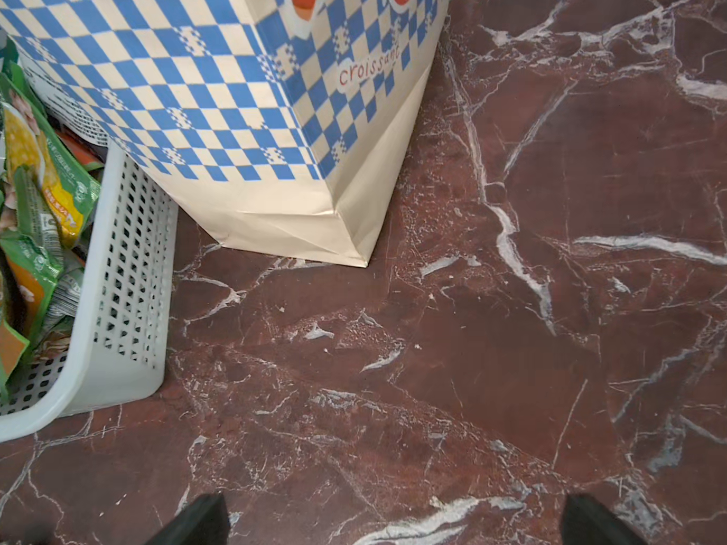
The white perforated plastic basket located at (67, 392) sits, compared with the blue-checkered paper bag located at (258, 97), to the left in the photo.
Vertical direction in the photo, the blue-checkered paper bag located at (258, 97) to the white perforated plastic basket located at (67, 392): down.
